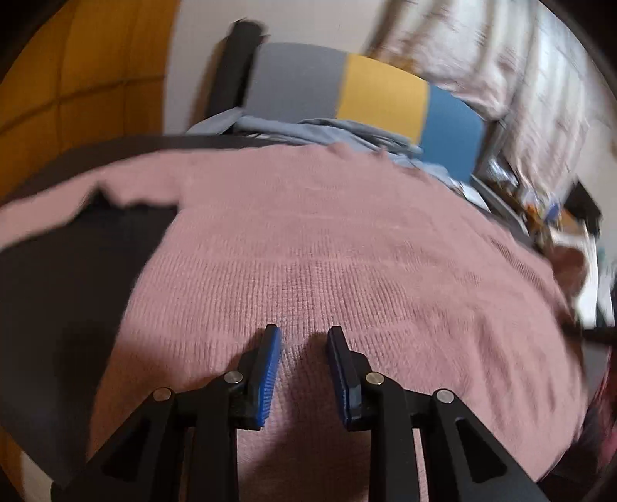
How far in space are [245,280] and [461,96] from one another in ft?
4.49

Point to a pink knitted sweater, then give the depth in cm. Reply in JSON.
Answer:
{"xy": [328, 238], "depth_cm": 19.0}

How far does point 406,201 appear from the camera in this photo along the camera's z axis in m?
0.28

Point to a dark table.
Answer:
[70,277]

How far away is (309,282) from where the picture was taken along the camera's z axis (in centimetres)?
15.3

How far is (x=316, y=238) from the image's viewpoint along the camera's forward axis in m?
0.19

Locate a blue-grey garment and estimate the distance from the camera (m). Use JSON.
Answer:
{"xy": [340, 130], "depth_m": 0.730}

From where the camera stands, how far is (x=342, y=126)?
29.94 inches

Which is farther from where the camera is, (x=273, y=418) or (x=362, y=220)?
(x=362, y=220)

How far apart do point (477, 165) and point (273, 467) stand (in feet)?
5.47

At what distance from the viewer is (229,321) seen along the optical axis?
12.3 cm

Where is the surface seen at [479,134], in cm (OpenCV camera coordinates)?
(89.1, -67.5, 81.0)

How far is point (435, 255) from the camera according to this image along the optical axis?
0.20m

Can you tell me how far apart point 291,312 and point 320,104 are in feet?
3.04

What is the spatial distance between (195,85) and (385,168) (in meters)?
1.21

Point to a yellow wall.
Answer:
[78,76]

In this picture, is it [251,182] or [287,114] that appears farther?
[287,114]

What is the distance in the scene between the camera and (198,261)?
149mm

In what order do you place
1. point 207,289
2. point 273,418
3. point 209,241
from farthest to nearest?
point 209,241
point 207,289
point 273,418

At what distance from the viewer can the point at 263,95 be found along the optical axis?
2.522 feet

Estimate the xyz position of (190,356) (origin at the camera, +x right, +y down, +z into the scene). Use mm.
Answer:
(-56, 44, 103)
